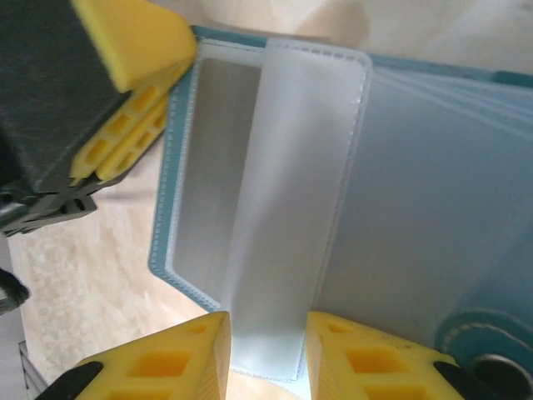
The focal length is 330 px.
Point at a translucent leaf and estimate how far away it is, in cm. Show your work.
Pixel: (283, 192)
Endpoints: (259, 377), (321, 46)
Size in the image = sqrt((321 - 259)**2 + (377 - 46)**2) = 337 px
Physical size ~ 10.3 cm
Depth = focal length * physical size / size in the image = 330 * 10.3 / 337 = 10.1 cm
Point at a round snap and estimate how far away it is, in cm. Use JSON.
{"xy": [498, 371], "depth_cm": 6.8}
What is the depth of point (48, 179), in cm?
9.2
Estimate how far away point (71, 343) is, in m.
0.315
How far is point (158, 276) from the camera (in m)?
0.145
